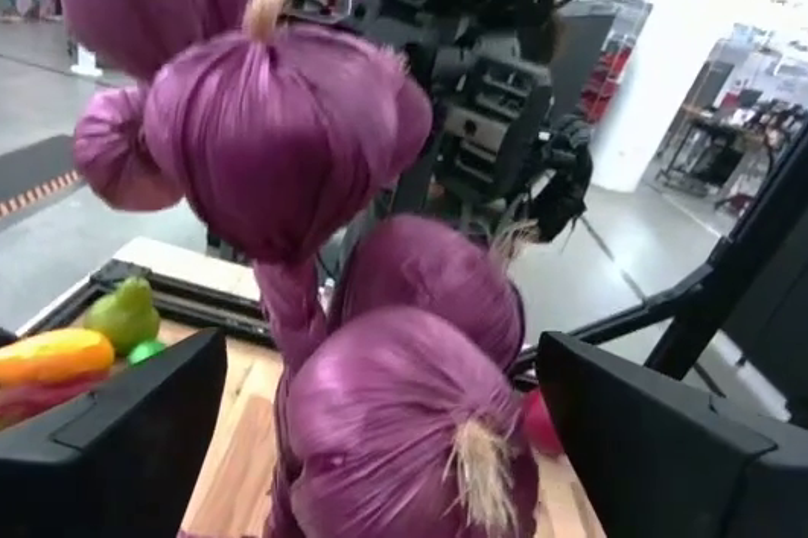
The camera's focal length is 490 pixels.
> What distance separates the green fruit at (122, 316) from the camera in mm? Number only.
557
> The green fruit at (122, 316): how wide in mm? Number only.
65
